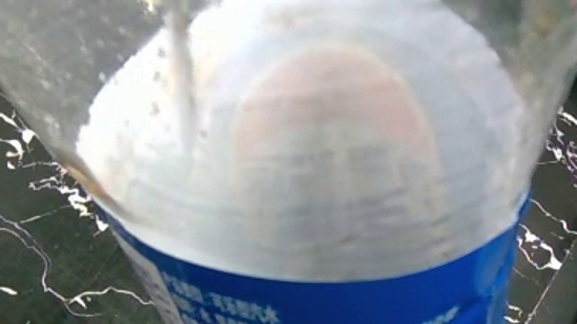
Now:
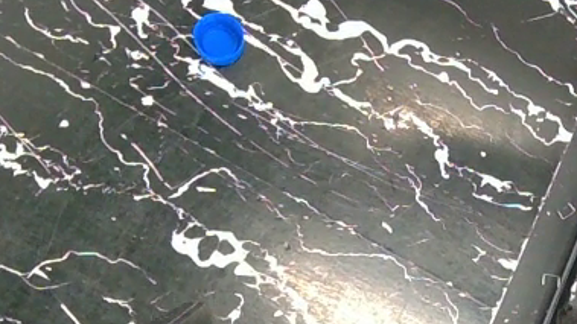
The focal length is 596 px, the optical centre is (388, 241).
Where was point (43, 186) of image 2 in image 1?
[101, 228]
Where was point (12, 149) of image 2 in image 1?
[84, 195]
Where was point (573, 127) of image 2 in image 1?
[563, 258]
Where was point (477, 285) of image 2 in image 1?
out of view
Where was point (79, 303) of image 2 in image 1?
out of view
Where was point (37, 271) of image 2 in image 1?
[78, 299]
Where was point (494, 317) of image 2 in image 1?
out of view
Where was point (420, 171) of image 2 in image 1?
hidden
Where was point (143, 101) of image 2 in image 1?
hidden
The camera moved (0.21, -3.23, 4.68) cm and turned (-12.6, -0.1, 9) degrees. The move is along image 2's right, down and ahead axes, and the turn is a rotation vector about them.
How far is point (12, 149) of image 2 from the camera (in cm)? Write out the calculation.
Same point in image 1: (84, 195)
Lens distortion: small
With the camera's turn undone = (84, 195) rotated by (12.6, 0.1, -9) degrees = (61, 110)
Disparity in x = 61 - 12 = 49 px
Pixels from centre = 61 - 388 = -327 px
Depth = (focal length * move right - pixels from centre * move ahead) / disparity = (596 * 0.21 - (-327) * 4.68) / 49 = (125.16 - (-1530.36)) / 49 = 1655.52 / 49 = 33.8 cm
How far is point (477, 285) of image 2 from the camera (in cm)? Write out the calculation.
Same point in image 1: out of view, so can't triangulate
Depth ≈ 39.4 cm
